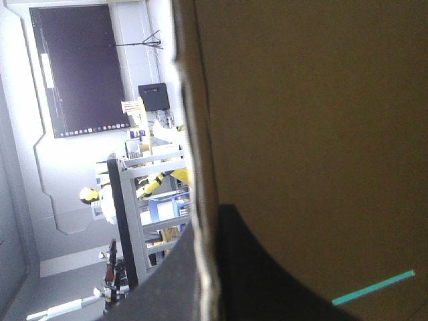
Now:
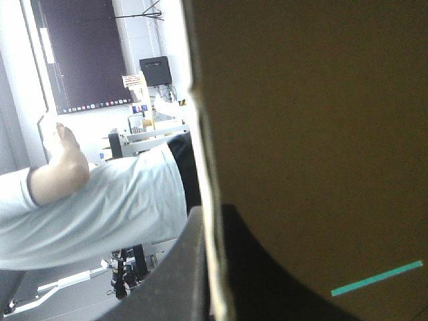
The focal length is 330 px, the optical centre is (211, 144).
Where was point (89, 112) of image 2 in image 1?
[86, 135]
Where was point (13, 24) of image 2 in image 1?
[14, 50]
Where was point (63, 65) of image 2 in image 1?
[62, 90]
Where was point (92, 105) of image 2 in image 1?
[89, 129]
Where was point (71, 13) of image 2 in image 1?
[73, 40]
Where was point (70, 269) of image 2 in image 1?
[60, 298]
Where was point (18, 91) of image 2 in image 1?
[16, 115]
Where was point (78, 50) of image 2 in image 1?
[78, 76]
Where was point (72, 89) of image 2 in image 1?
[70, 114]
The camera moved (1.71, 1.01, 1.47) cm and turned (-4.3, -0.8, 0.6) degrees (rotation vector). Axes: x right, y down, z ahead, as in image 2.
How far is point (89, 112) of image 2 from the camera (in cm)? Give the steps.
In image 1: (86, 135)
Lens distortion: small
With the camera's turn undone = (86, 135) rotated by (4.3, 0.8, -0.6) degrees = (90, 112)
Disparity in x = 90 - 89 = 1 px, too small to triangulate
Depth ≈ 439.2 cm
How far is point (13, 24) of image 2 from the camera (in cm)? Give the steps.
In image 1: (14, 50)
Lens distortion: small
With the camera's turn undone = (14, 50) rotated by (4.3, 0.8, -0.6) degrees = (14, 26)
Disparity in y = 26 - 24 = 2 px, too small to triangulate
Depth ≈ 417.5 cm
